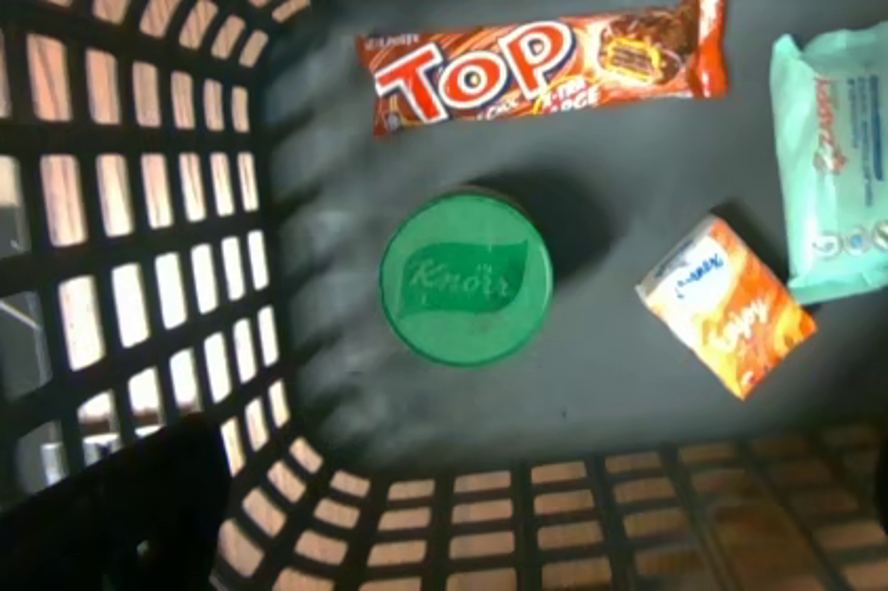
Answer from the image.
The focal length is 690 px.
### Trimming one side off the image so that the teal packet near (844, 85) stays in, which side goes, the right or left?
Left

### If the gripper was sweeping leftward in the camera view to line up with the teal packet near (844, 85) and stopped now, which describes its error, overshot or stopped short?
Overshot

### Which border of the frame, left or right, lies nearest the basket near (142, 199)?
Left

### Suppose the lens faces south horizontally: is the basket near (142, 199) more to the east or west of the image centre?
East

